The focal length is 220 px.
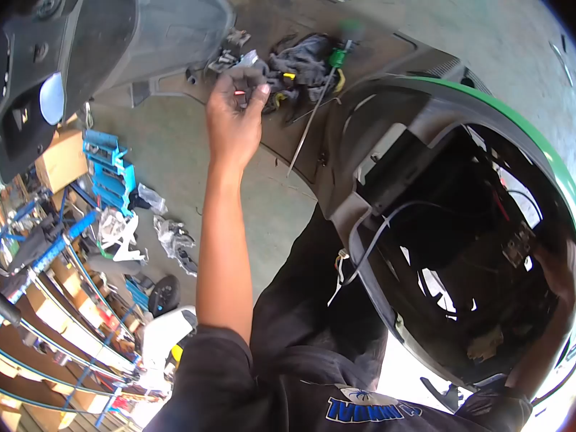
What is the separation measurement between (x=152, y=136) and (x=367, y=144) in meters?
1.31

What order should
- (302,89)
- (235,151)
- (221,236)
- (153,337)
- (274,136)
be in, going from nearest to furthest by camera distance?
(235,151) < (221,236) < (302,89) < (274,136) < (153,337)

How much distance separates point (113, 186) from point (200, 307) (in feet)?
5.24

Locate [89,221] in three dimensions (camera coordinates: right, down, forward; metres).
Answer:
(-1.909, 0.031, 1.503)

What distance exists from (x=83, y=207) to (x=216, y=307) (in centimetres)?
237.4

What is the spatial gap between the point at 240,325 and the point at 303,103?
43.2 centimetres

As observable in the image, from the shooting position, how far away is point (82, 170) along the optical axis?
4.876ft

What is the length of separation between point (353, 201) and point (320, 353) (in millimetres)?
325

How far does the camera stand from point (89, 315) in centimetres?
160.8

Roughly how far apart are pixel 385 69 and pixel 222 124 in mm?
326

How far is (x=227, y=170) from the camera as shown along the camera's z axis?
0.25m

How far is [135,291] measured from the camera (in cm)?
214.5

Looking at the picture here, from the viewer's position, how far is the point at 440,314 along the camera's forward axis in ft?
1.19

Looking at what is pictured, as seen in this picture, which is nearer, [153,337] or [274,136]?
[274,136]

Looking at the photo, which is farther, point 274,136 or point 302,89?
point 274,136

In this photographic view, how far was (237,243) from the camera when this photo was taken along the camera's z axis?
0.28 m

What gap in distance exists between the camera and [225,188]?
10.06 inches

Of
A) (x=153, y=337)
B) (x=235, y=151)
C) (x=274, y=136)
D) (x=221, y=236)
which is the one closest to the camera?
(x=235, y=151)

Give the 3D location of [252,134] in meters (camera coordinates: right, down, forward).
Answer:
(-0.040, -0.093, 0.241)

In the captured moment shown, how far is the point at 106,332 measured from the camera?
2245mm

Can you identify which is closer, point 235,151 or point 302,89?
point 235,151

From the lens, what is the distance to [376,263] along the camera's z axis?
1.483 feet

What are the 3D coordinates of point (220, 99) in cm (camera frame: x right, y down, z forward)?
(-7.9, -13.9, 22.9)
